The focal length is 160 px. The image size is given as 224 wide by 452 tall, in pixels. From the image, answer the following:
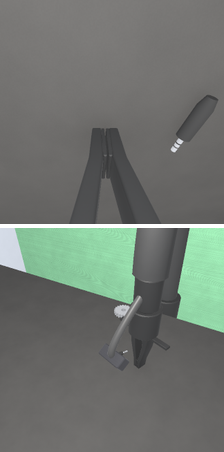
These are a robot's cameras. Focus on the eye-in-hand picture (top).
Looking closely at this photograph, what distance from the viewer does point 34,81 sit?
0.085 metres

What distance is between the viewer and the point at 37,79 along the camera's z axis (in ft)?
0.278

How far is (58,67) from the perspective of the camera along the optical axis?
8.3cm

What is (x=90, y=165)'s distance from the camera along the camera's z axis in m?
0.082
